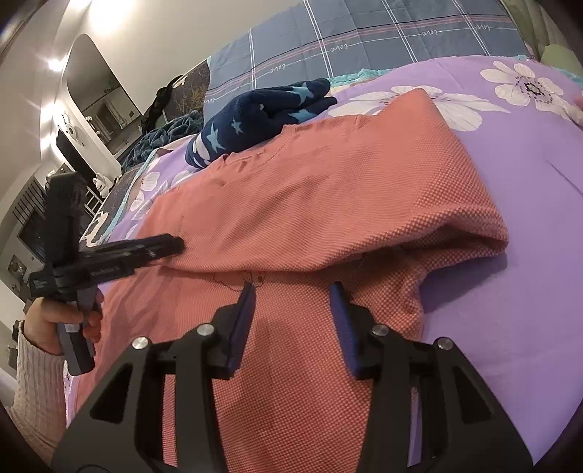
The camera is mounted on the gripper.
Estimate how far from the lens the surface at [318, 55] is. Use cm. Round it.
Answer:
That's 63 centimeters.
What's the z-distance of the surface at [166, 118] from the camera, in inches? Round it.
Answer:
That's 45 inches.
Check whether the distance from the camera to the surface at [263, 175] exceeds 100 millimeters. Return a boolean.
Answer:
True
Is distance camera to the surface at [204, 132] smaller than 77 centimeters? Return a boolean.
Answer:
True
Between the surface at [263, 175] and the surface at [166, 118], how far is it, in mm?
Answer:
~1385 millimeters
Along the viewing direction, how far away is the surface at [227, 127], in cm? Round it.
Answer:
Maybe 31 centimeters.
